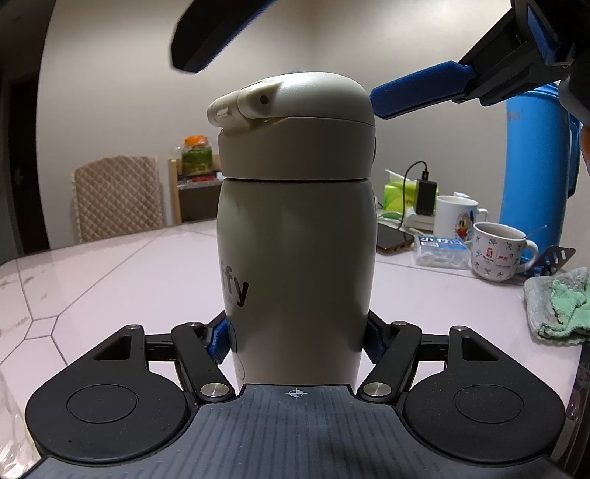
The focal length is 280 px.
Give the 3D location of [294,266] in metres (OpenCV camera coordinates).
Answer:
(-0.001, 0.007, 0.084)

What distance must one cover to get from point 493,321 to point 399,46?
1.204m

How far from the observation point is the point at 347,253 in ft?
0.286

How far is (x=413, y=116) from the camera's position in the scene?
39.23 inches

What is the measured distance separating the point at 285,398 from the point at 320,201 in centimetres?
5.4

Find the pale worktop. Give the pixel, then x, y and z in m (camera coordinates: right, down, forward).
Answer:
[129,280], at (-0.242, 0.053, 0.344)

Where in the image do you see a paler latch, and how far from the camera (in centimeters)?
(239, 107), 7.3 centimeters

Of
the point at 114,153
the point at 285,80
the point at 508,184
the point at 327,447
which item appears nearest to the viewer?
the point at 327,447

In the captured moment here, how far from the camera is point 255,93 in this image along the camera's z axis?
70 millimetres

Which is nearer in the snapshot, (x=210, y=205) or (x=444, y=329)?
(x=444, y=329)

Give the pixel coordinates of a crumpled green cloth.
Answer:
(556, 306)

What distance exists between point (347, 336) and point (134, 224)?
1.233m

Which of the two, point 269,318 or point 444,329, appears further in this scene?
point 444,329

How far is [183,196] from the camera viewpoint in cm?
114.9

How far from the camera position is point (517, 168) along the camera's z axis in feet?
1.023

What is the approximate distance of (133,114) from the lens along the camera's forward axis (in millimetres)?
1063

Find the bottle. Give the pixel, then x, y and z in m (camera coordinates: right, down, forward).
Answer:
(295, 265), at (-0.001, 0.007, 0.084)

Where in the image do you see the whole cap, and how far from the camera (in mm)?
[295,125], 72 mm

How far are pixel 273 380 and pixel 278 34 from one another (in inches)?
68.44

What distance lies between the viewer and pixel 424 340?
8.8 centimetres

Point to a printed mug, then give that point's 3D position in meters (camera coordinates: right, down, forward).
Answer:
[497, 252], at (0.261, 0.012, 0.292)

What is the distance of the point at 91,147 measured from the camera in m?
1.002

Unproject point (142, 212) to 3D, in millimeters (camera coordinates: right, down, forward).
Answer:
(-690, -138, 1090)
